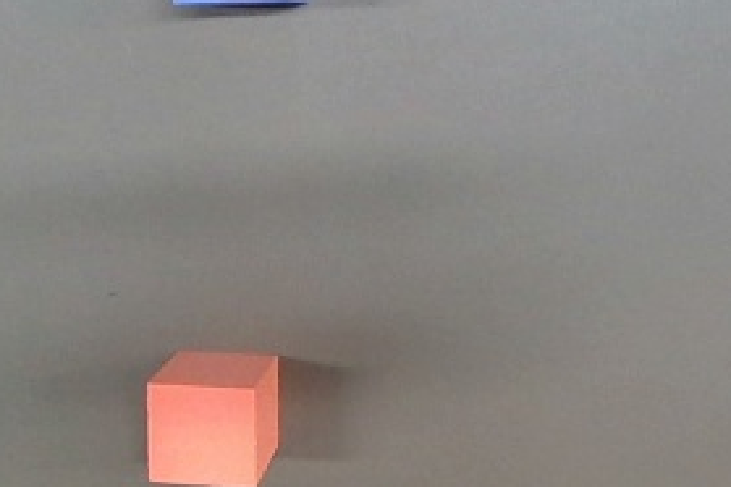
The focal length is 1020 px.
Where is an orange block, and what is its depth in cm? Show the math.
Position in the image: (213, 404)
Edges: (213, 354), (213, 485)
Apparent size = 485 - 354 = 131 px
True size ~ 7.6 cm
Distance = focal length * true size / apparent size = 1020 * 7.6 / 131 = 59.2 cm
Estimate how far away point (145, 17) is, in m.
0.579
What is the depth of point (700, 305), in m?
0.604
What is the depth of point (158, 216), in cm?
60.4
